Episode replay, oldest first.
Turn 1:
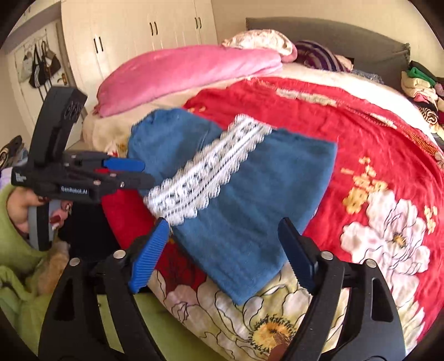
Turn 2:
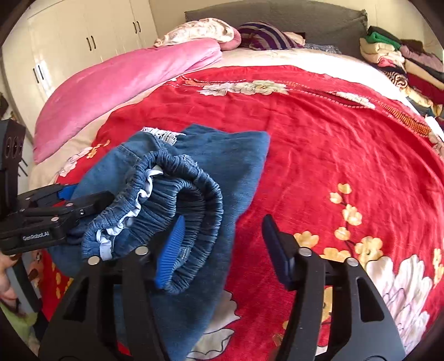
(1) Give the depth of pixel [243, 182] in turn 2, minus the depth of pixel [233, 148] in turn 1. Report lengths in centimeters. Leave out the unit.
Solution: -10.0
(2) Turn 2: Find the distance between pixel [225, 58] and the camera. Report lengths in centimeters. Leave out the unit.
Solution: 82.3
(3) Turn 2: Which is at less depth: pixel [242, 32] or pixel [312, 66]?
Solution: pixel [312, 66]
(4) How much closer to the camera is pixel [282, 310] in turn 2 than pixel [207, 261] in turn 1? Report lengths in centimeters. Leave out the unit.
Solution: 5.8
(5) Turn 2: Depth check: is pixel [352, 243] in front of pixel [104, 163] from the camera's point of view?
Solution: yes
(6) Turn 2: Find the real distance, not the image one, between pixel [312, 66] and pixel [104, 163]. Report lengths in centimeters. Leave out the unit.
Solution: 76.5
